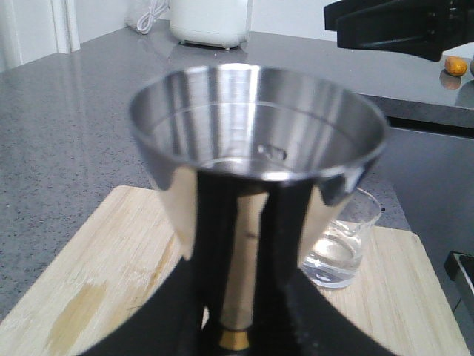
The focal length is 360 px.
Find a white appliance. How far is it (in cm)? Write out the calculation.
Pixel: (209, 22)
Opposite edges: (170, 24), (249, 24)
Span in pixels = 249 - 170 = 79 px
Physical span ≈ 21.4 cm
Depth = focal length * physical span / span in pixels = 360 * 21.4 / 79 = 97.5 cm
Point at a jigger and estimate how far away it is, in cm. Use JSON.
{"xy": [257, 152], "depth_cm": 12.2}
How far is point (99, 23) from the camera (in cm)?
95.1
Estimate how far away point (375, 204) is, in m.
0.248
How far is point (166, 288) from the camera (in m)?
0.076
